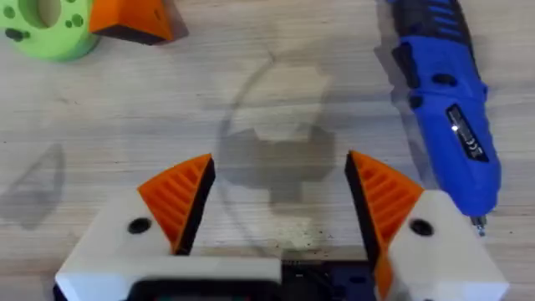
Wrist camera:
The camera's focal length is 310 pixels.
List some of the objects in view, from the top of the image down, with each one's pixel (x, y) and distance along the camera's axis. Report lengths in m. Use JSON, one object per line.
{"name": "orange plastic block", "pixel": [145, 22], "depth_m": 0.227}
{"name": "green plastic ring", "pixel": [69, 38], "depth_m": 0.259}
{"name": "blue rotary tool", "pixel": [447, 96], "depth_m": 0.225}

